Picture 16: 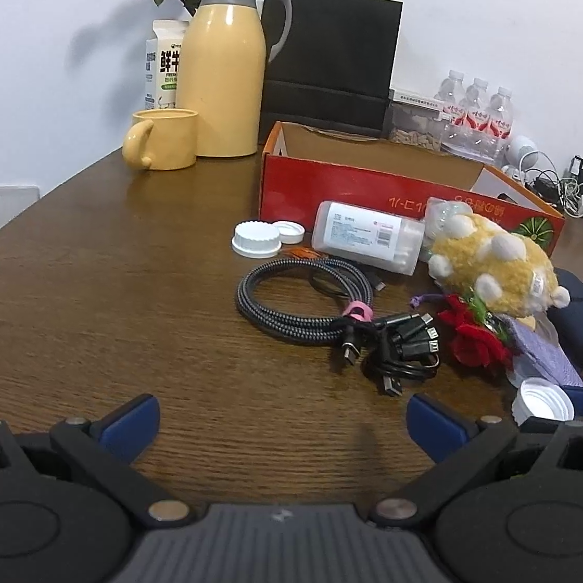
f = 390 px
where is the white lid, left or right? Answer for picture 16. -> Right
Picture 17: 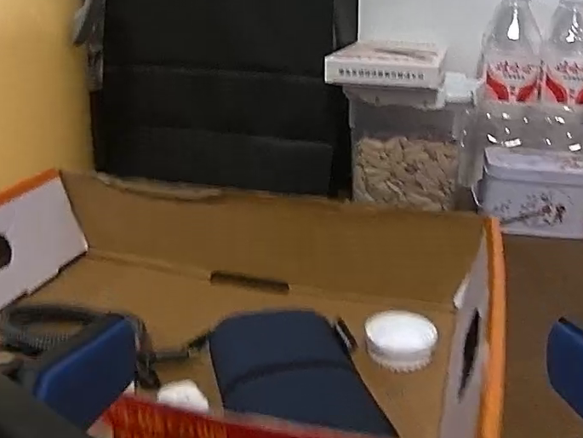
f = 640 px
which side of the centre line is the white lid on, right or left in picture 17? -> Right
